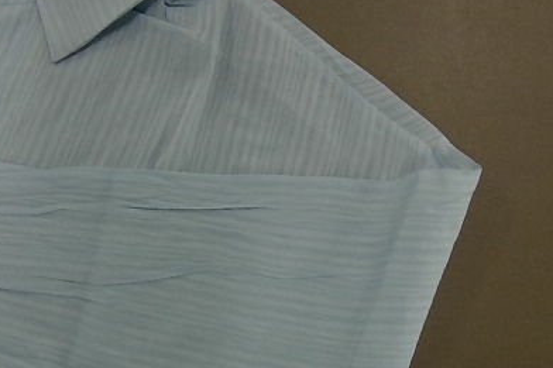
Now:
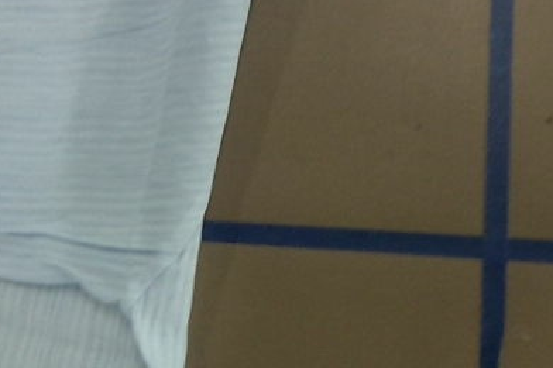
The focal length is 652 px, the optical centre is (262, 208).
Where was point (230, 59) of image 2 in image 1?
[418, 332]
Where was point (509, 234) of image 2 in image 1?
out of view
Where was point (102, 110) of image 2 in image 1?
[287, 350]
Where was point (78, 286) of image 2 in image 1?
out of view
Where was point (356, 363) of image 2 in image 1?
out of view
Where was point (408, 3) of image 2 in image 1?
out of view
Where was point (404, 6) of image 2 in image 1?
out of view
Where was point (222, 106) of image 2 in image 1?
out of view
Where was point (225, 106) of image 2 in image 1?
out of view
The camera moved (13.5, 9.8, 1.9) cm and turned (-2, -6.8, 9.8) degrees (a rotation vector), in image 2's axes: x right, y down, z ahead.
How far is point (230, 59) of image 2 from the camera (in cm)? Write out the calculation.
In image 1: (418, 332)
Lens distortion: small
Without the rotation = (418, 332) rotated by (2, 6.8, -9.8) degrees = (519, 277)
Shift in x = 519 - 230 = 289 px
Pixels from centre = 519 - 262 = 257 px
Depth = (focal length * move right - pixels from centre * move ahead) / shift = (652 * 13.5 - 257 * 1.9) / 289 = (8802 - 488.3) / 289 = 8313.7 / 289 = 28.8 cm
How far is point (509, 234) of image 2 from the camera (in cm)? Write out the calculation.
In image 1: out of view, so can't triangulate
Depth by eye: about 27.7 cm
